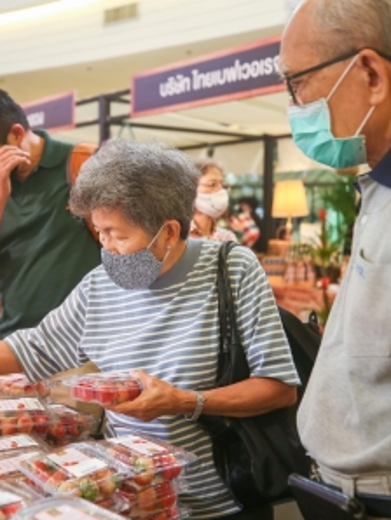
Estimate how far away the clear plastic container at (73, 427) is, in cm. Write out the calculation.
Edges: (48, 422), (100, 422)
Physical size ≈ 13.7 cm
Size in the image = 100 - 48 = 52 px
Focal length ≈ 730 px
Depth = focal length · physical size / size in the image = 730 · 13.7 / 52 = 192.3 cm
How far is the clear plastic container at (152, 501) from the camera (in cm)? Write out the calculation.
Edges: (120, 494), (177, 492)
Physical size ≈ 12.0 cm
Size in the image = √((177 - 120)² + (494 - 492)²) = 57 px
Depth = focal length · physical size / size in the image = 730 · 12.0 / 57 = 153.7 cm
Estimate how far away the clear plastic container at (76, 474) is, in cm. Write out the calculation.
Edges: (22, 466), (119, 482)
Physical size ≈ 19.8 cm
Size in the image = √((119 - 22)² + (482 - 466)²) = 98 px
Depth = focal length · physical size / size in the image = 730 · 19.8 / 98 = 147.5 cm
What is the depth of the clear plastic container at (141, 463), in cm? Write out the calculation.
Edges: (100, 444), (181, 474)
Physical size ≈ 18.6 cm
Size in the image = √((181 - 100)² + (474 - 444)²) = 86 px
Depth = focal length · physical size / size in the image = 730 · 18.6 / 86 = 157.9 cm
